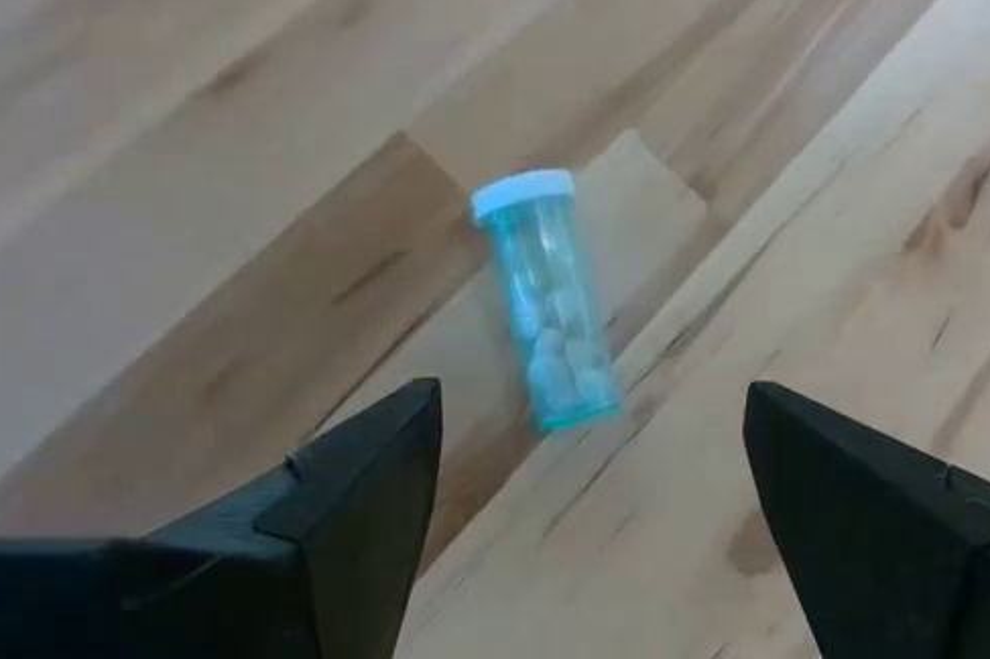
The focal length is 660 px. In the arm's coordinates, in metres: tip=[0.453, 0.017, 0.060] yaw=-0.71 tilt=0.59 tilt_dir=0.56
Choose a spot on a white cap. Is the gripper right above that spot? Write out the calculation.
White cap: at (549, 182)
Spot straight below the gripper: (534, 423)
Error right in the picture ≈ -0.001 m
Error up in the picture ≈ 0.059 m
Picture right, in the arm's axes = (cos(yaw), sin(yaw)) = (cos(-0.71), sin(-0.71)) = (0.758, -0.652)
Picture up, in the arm's axes = (-sin(yaw), cos(yaw)) = (0.652, 0.758)
Move = error right · picture right + error up · picture up = -0.001 · (0.758, -0.652) + 0.059 · (0.652, 0.758) = (0.038, 0.045) m
Goal = tip + move = (0.453, 0.017) + (0.038, 0.045) = (0.491, 0.062) m
Distance to move = √(0.038² + 0.045²) = 0.059 m
Lined up (within 0.02 m)? 0.059 ≥ 0.02, so no
